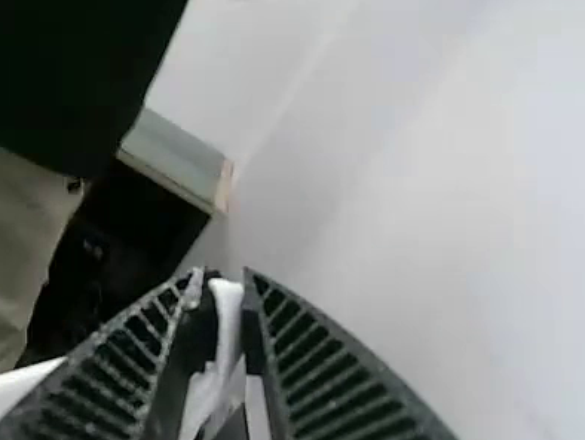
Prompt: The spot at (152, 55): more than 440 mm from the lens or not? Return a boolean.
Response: true

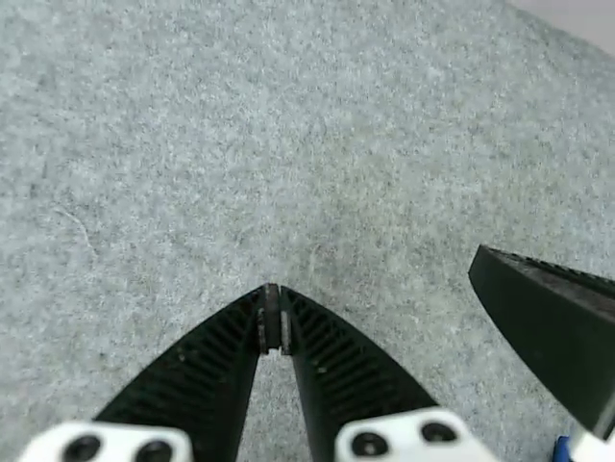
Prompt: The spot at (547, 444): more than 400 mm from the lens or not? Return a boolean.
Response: false

